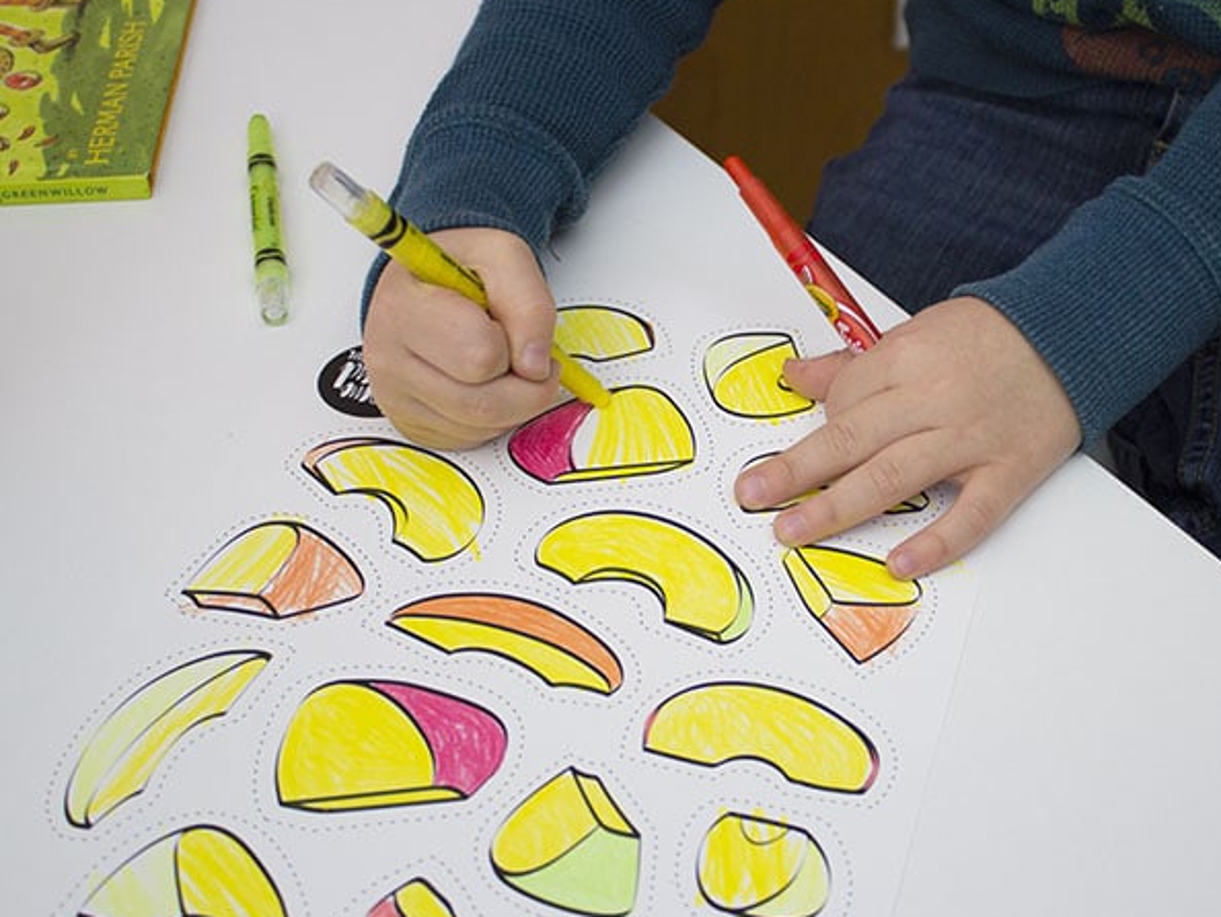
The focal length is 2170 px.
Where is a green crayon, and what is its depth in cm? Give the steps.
Location: (268, 227)
Edge pixels: (257, 114), (276, 323)
Size in pixels = √((276 - 257)² + (323 - 114)²) = 210 px
True size ≈ 7.5 cm
Distance from the camera = focal length · true size / size in pixels = 2170 · 7.5 / 210 = 77.5 cm
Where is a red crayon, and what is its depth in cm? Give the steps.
Location: (804, 260)
Edge pixels: (728, 157), (870, 346)
Size in pixels = √((870 - 728)² + (346 - 157)²) = 236 px
True size ≈ 8.1 cm
Distance from the camera = focal length · true size / size in pixels = 2170 · 8.1 / 236 = 74.5 cm
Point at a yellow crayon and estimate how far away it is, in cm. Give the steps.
Location: (430, 262)
Edge pixels: (315, 169), (607, 401)
Size in pixels = √((607 - 315)² + (401 - 169)²) = 373 px
True size ≈ 11.8 cm
Distance from the camera = focal length · true size / size in pixels = 2170 · 11.8 / 373 = 68.6 cm
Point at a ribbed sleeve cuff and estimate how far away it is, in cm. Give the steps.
Location: (1115, 299)
Edge pixels: (1051, 367), (1189, 223)
Size in pixels = √((1189 - 1051)² + (367 - 223)²) = 199 px
True size ≈ 6.8 cm
Distance from the camera = focal length · true size / size in pixels = 2170 · 6.8 / 199 = 74.2 cm
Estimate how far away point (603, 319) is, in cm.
76.3
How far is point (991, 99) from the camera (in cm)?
94.9
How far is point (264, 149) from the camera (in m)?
0.812
